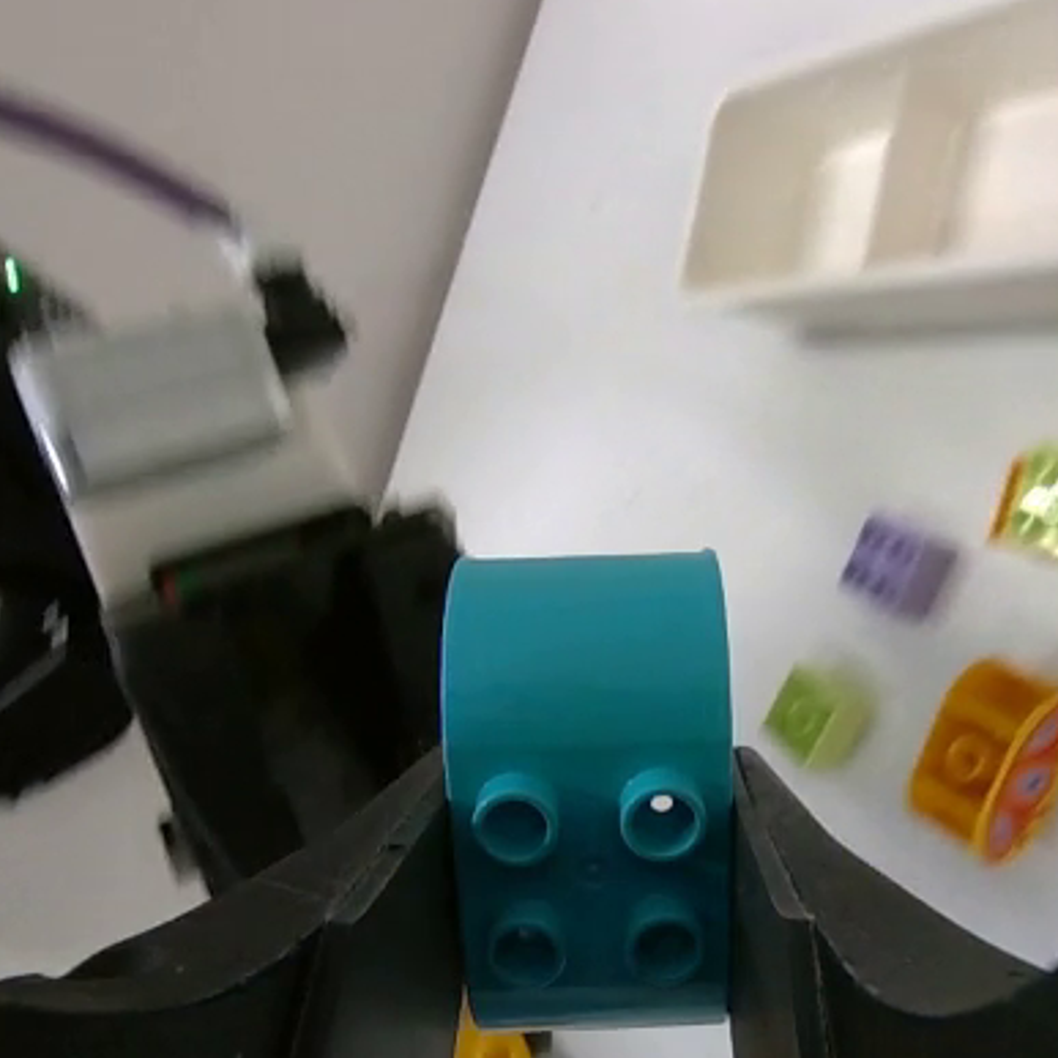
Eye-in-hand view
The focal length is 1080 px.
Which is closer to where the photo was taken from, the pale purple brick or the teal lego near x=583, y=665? The teal lego
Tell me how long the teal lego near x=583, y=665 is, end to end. 5.4 centimeters
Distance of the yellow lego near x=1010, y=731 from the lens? 34.4 centimeters
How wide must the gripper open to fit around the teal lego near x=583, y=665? 3.1 centimeters
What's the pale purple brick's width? 3.7 centimeters
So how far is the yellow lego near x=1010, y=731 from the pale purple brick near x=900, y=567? 8.7 centimeters
